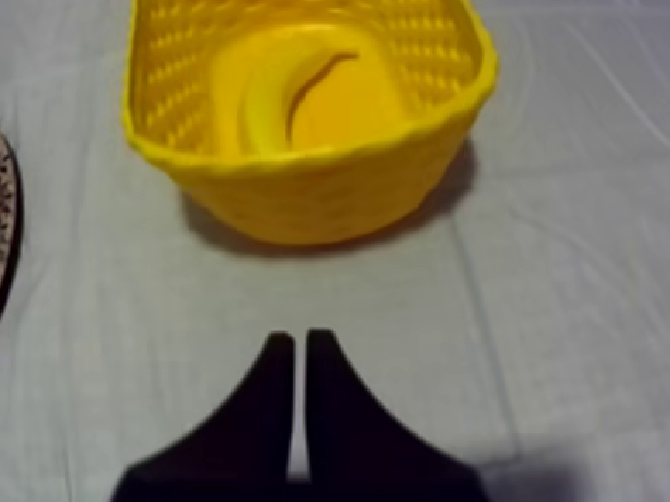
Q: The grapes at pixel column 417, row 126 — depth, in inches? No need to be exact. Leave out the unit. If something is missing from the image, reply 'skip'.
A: skip
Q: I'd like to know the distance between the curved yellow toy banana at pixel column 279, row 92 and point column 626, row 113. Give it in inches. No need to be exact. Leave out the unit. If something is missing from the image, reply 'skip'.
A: 10
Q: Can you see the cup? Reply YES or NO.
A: NO
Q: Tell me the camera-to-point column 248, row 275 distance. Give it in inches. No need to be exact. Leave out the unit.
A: 12
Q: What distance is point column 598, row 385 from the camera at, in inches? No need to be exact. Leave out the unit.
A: 11
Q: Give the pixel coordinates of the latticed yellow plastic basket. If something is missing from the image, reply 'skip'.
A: column 309, row 200
